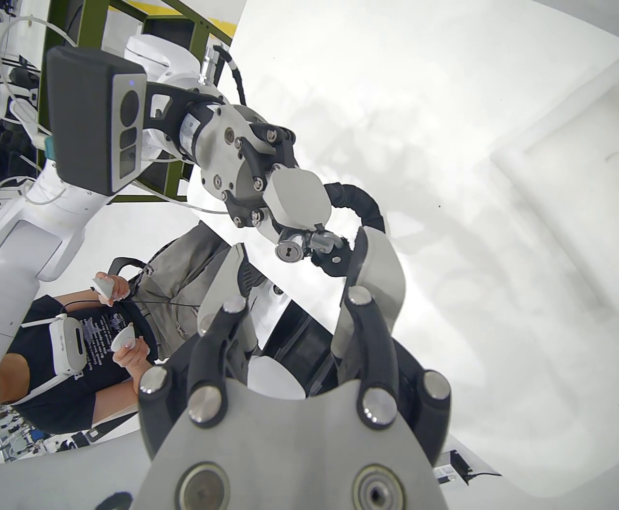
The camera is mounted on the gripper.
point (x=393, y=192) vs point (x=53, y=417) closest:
point (x=393, y=192)
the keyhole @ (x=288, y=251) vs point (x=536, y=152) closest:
the keyhole @ (x=288, y=251)
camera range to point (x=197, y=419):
2.1 inches
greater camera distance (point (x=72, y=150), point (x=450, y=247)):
point (x=450, y=247)
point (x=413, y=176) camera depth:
14.0 inches
